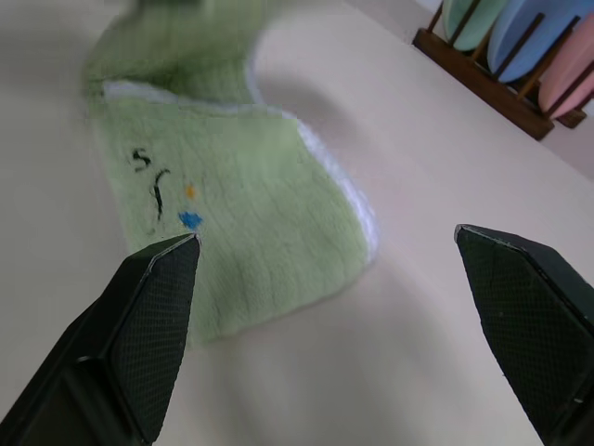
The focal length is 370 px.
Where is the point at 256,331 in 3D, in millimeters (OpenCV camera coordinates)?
(-16, 48, 161)

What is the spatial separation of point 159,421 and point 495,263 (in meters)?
0.081

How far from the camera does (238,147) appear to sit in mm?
220

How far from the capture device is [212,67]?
0.767 ft

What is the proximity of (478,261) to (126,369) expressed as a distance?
3.29 inches

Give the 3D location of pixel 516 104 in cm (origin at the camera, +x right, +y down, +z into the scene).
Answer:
(24.9, -13.1, 40.2)

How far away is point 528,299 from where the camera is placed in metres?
0.072

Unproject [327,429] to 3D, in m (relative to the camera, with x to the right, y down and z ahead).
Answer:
(0.014, 0.082, 0.145)

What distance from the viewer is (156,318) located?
0.073 m

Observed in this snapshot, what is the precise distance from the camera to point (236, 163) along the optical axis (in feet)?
0.694

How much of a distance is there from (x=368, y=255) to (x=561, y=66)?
1.123 feet

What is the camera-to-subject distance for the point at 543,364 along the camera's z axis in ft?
0.224

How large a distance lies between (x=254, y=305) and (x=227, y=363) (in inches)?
1.12

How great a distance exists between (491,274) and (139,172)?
0.560 ft

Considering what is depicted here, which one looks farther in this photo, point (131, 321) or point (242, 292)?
point (242, 292)

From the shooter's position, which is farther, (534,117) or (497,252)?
(534,117)

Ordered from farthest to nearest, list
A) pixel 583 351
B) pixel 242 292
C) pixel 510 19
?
pixel 510 19 > pixel 242 292 > pixel 583 351

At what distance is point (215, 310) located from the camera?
0.161 meters

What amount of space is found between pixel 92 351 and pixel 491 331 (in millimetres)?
85

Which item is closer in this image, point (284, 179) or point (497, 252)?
point (497, 252)

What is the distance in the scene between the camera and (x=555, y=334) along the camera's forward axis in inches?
2.56

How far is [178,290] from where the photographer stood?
87 millimetres

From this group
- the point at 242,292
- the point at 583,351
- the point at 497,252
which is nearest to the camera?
the point at 583,351
